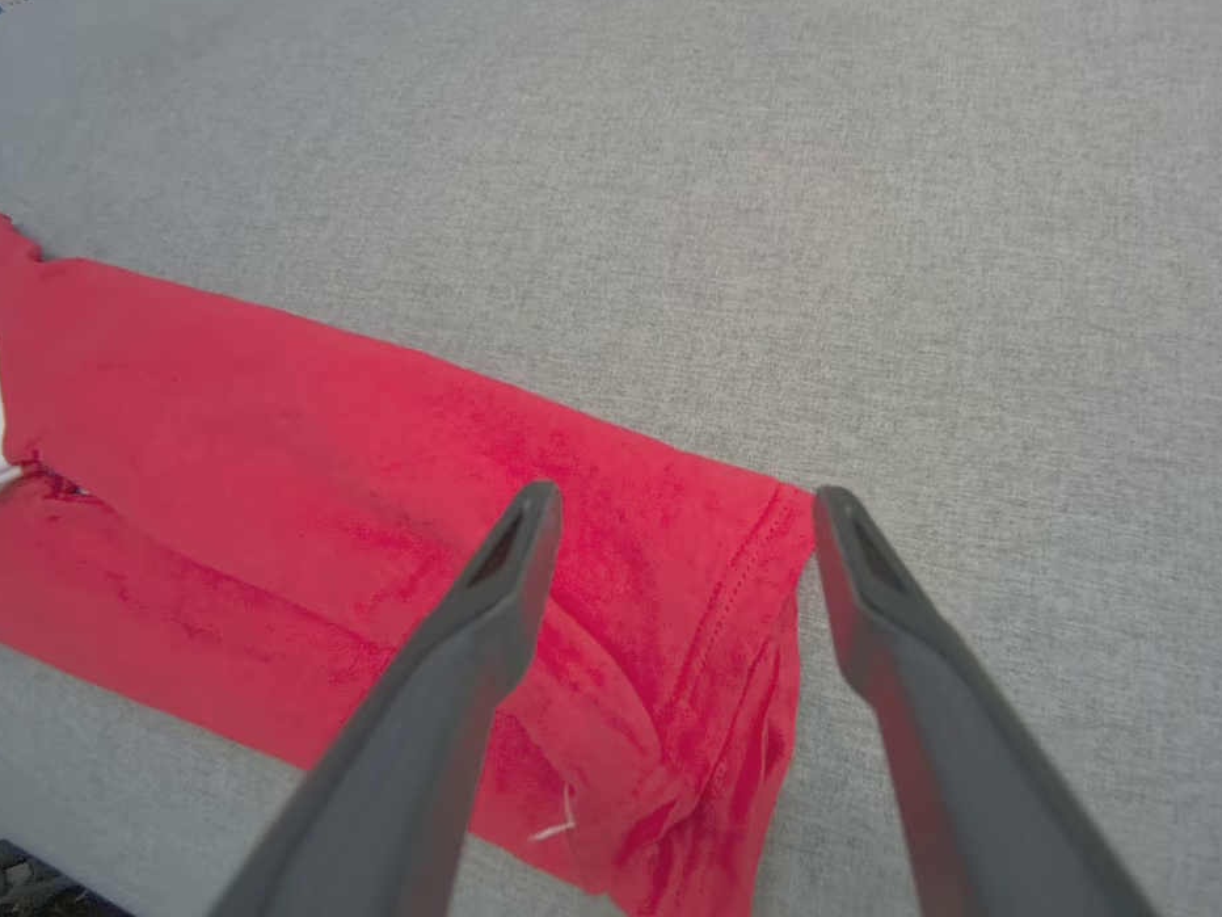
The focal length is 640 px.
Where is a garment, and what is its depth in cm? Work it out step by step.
Position in the image: (283, 471)
Edge pixels: (250, 747), (394, 346)
Span in pixels = √((394 − 250)² + (747 − 346)²) = 426 px
Real span ≈ 14.1 cm
Depth = focal length × real span / span in pixels = 640 × 14.1 / 426 = 21.2 cm
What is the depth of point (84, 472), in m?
0.235
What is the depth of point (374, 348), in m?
0.232
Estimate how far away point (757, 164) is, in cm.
24.6
